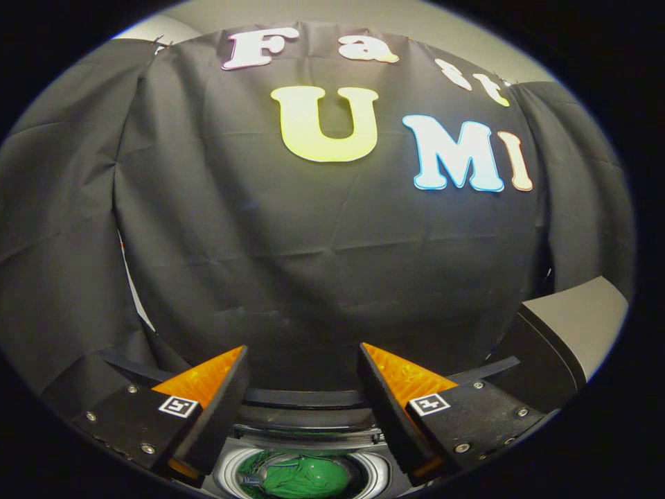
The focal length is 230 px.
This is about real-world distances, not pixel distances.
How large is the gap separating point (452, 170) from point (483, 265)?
39.4cm

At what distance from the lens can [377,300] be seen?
678 millimetres

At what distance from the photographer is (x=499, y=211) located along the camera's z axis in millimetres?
656

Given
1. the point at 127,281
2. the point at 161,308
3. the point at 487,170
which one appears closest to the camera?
the point at 127,281

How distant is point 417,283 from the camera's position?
27.17 inches

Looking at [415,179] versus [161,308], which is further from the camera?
[415,179]

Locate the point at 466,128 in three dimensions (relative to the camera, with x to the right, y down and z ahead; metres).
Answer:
(0.485, -0.488, 0.581)

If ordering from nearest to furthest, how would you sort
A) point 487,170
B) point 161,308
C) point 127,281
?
point 127,281
point 161,308
point 487,170

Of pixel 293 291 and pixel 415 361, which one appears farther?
pixel 415 361

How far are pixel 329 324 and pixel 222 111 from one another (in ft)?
2.597

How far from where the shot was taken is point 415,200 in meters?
0.638

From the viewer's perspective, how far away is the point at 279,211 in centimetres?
56.5

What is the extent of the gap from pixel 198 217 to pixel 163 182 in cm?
14.9

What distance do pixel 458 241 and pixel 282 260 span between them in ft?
1.854

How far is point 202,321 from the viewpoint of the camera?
0.541m

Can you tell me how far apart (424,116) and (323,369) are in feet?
3.462

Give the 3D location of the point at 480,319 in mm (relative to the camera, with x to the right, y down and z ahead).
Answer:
(622, 318, 751)

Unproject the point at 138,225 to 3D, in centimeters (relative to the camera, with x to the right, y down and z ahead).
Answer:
(-47.9, -7.7, 41.3)

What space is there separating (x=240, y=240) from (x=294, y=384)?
629 mm

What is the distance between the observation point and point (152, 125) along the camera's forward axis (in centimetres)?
37.9

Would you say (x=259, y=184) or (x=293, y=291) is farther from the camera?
(x=293, y=291)

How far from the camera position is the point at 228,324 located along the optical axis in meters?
0.578

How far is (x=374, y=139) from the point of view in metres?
0.588
